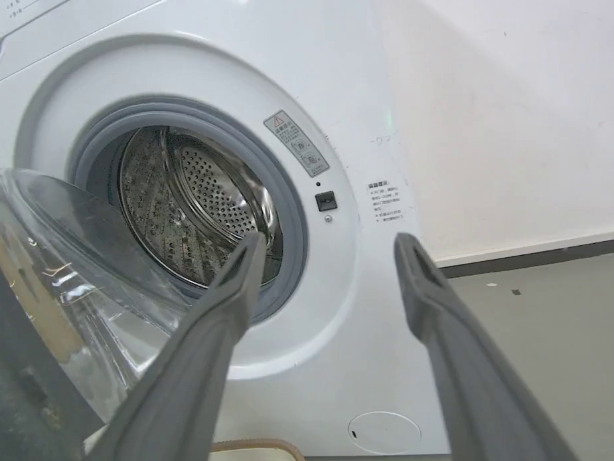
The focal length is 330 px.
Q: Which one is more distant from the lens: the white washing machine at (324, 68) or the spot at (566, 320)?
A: The spot at (566, 320)
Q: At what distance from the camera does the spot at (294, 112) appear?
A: 34.3 cm
